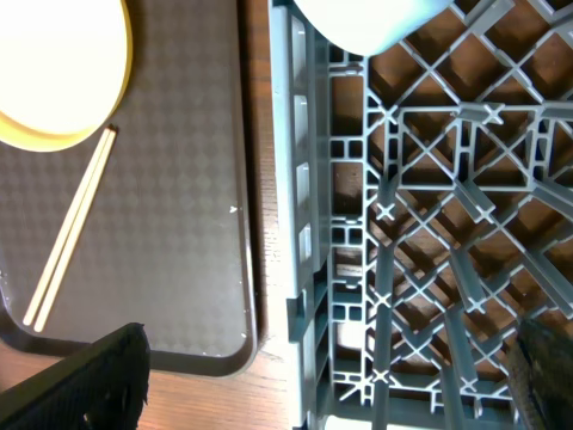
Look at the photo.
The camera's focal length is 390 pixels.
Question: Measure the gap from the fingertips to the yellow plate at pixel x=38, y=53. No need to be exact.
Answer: Roughly 37 cm.

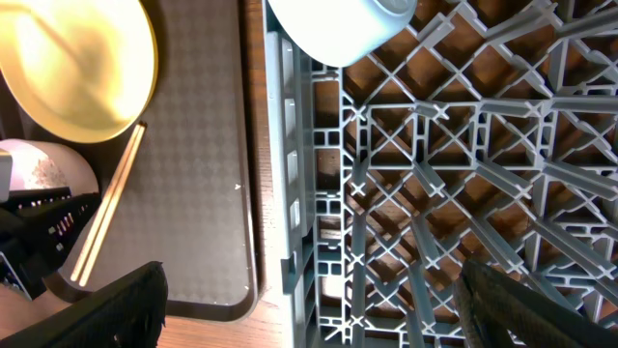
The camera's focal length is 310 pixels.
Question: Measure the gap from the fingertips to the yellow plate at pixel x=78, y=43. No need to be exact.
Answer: Roughly 37 cm.

